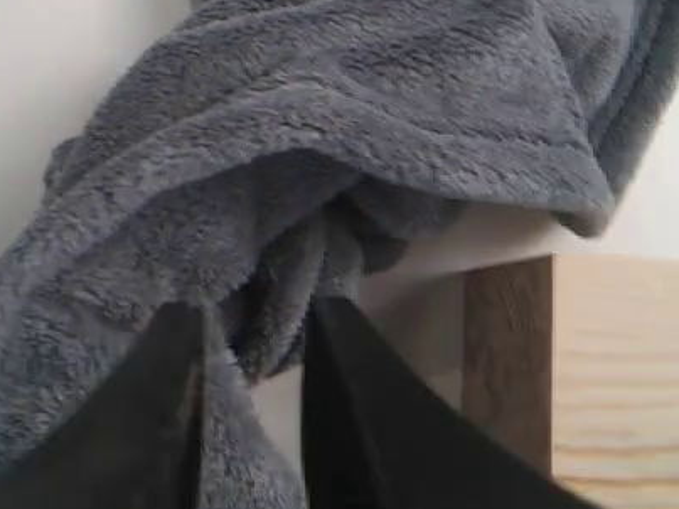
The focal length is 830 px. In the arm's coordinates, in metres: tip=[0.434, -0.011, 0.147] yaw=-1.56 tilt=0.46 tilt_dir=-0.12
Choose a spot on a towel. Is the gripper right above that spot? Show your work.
Towel: pixel (352, 108)
Going straight down, the gripper lands at: (225, 317)
Gap right in the image ≈ 0.027 m
Gap up in the image ≈ 0.054 m
Image right, in the arm's axes = (cos(yaw), sin(yaw)) = (cos(-1.56), sin(-1.56)) = (0.011, -1.000)
Image up, in the arm's axes = (-sin(yaw), cos(yaw)) = (1.000, 0.011)
Move = gap right × image right + gap up × image up = 0.027 × (0.011, -1.000) + 0.054 × (1.000, 0.011) = (0.054, -0.026) m
Target = tip + move = (0.434, -0.011) + (0.054, -0.026) = (0.488, -0.037) m
Length of the move = √(0.054² + (-0.026)²) = 0.060 m
Lined up (within 0.02 m)? 0.060 ≥ 0.02, so no
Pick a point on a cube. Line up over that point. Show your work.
Cube: pixel (656, 398)
Going straight down, the gripper lands at: (225, 317)
Gap right in the image ≈ 0.109 m
Gap up in the image ≈ -0.016 m
Image right, in the arm's axes = (cos(yaw), sin(yaw)) = (cos(-1.56), sin(-1.56)) = (0.011, -1.000)
Image up, in the arm's axes = (-sin(yaw), cos(yaw)) = (1.000, 0.011)
Move = gap right × image right + gap up × image up = 0.109 × (0.011, -1.000) + (-0.016) × (1.000, 0.011) = (-0.015, -0.109) m
Target = tip + move = (0.434, -0.011) + (-0.015, -0.109) = (0.419, -0.120) m
Length of the move = √((-0.015)² + (-0.109)²) = 0.110 m
Already lined up (within 0.02 m)? 0.110 ≥ 0.02, so no
